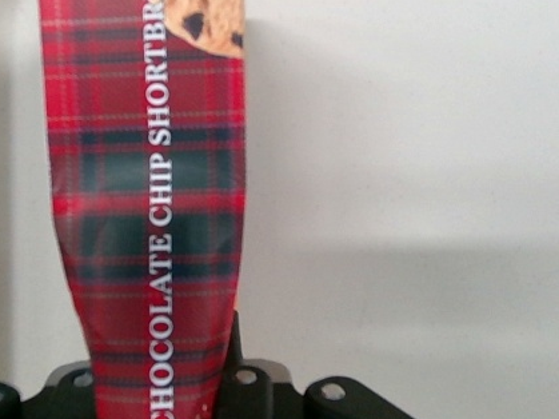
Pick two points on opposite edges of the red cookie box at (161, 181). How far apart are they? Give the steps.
Actual span ~ 3.7 cm
Edges: (51, 189), (244, 176)
Apparent span = sqrt((244 - 51)**2 + (189 - 176)**2) = 193 px
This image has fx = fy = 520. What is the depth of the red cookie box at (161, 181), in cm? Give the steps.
Distance = focal length * actual span / apparent span = 520 * 3.7 / 193 = 10.0 cm
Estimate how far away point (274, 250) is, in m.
0.200
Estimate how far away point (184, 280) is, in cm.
9.9
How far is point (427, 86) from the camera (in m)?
0.200
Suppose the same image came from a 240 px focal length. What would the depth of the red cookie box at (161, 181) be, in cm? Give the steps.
Distance = focal length * actual span / apparent span = 240 * 3.7 / 193 = 4.6 cm
